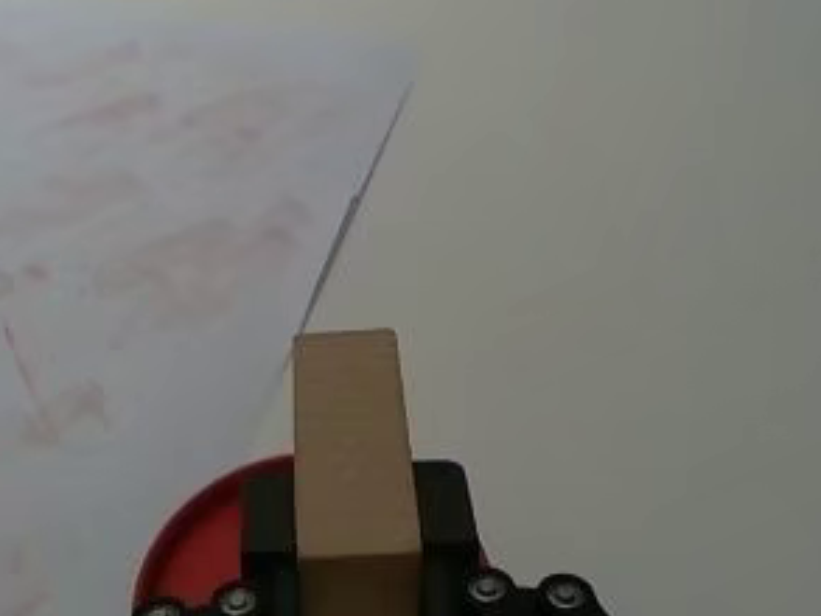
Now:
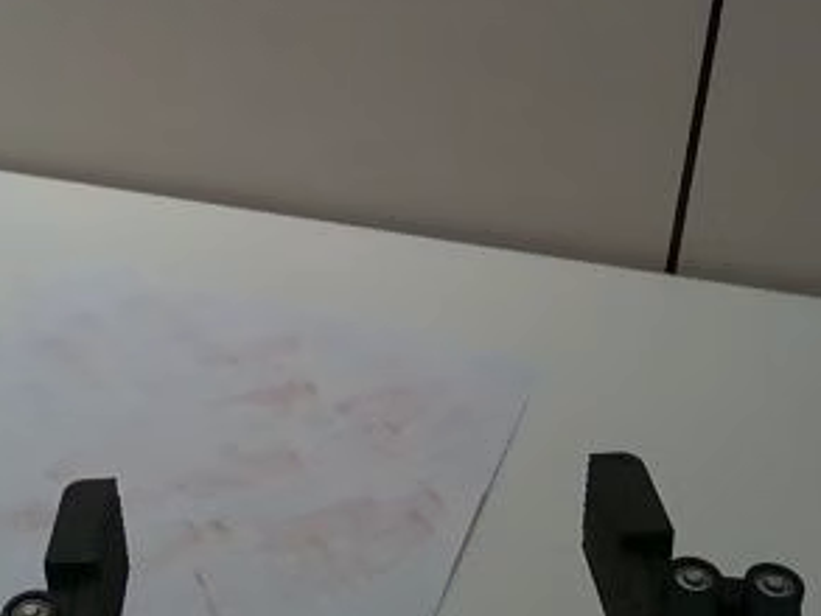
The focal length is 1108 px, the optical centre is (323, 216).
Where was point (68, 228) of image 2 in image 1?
out of view
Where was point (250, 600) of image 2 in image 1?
[71, 353]
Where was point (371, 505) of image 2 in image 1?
[225, 227]
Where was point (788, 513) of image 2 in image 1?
[731, 185]
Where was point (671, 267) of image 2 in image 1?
out of view
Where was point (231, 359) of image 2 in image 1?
[63, 80]
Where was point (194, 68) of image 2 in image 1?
out of view
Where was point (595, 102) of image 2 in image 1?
out of view
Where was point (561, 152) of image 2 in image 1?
out of view
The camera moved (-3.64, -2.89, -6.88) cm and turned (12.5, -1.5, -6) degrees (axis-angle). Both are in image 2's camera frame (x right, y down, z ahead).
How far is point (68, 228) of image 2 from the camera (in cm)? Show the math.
Same point in image 1: out of view, so can't triangulate
Estimated depth ≈ 51.0 cm
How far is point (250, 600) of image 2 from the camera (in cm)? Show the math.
Same point in image 1: (71, 353)
Lens distortion: small
Without the rotation = (71, 353) rotated by (-12.5, 1.5, 6) degrees = (63, 580)
Disparity in x = 63 - 250 = -187 px
Pixels from centre = 63 - 323 = -260 px
Depth = (focal length · move right - pixels from centre · move ahead) / disparity = (1108 · (-3.64) - (-260) · (-6.88)) / (-187) = (-4033.12 - 1788.8) / (-187) = -5821.92 / (-187) = 31.1 cm
